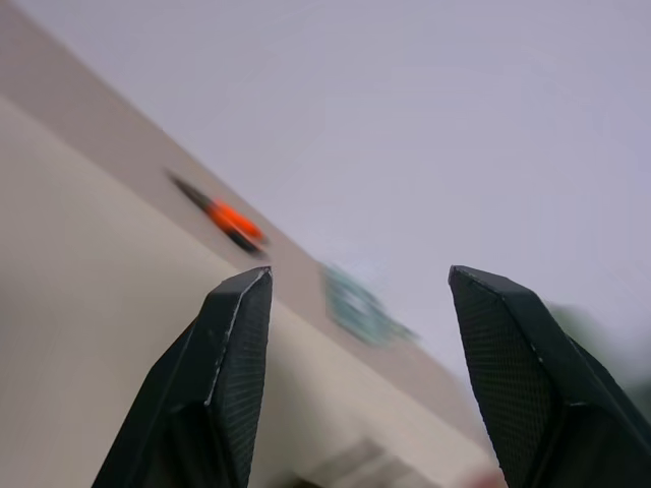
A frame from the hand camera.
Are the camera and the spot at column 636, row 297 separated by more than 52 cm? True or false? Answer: True
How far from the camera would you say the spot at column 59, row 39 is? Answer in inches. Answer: 20.2 in
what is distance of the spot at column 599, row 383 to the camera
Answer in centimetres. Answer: 6.1 cm
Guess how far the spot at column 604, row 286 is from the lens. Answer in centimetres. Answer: 84.5 cm
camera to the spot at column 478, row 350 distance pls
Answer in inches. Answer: 3.3 in
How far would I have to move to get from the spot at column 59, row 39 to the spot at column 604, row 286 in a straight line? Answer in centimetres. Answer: 105.5 cm
